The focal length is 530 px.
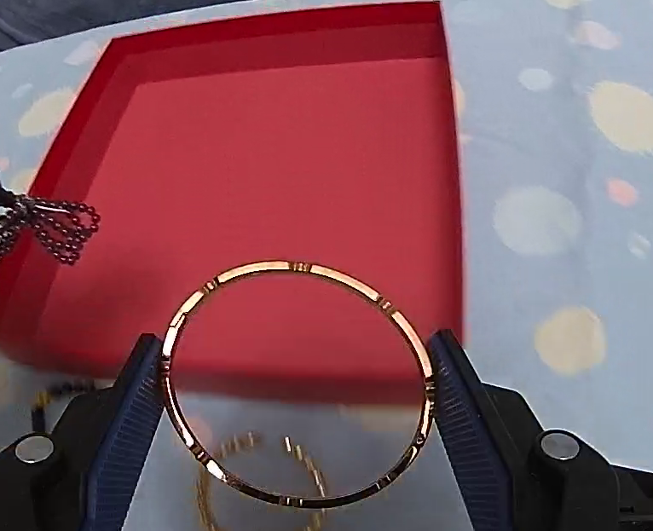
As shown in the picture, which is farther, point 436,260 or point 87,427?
point 436,260

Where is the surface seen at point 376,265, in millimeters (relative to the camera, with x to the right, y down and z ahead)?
(25, 0, 267)

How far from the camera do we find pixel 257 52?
34.8 cm

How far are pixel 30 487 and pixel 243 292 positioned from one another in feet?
0.692

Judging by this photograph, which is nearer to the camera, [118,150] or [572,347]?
[572,347]

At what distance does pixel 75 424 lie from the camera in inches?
3.14

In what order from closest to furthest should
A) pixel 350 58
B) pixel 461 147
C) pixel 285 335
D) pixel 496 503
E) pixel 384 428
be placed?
pixel 496 503, pixel 384 428, pixel 285 335, pixel 461 147, pixel 350 58

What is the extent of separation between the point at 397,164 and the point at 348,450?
0.160 meters

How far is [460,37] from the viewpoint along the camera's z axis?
350mm

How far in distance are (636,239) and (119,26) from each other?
0.473m

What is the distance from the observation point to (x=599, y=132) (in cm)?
28.4

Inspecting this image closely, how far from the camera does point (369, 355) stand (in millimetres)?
242

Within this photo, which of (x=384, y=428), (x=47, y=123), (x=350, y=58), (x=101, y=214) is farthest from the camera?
(x=47, y=123)

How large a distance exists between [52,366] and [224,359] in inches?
3.77

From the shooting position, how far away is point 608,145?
27.8 centimetres

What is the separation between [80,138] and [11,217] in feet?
0.571

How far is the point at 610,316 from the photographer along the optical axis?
0.229 metres

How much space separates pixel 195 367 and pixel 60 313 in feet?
0.440

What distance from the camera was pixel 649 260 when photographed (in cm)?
23.8

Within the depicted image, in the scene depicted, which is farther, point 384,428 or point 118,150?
point 118,150

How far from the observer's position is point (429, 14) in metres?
0.307

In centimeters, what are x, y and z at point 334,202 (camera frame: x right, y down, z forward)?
(0.5, -3.5, 29.2)

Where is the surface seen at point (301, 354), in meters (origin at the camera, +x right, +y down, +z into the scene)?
(-0.012, 0.043, 0.249)
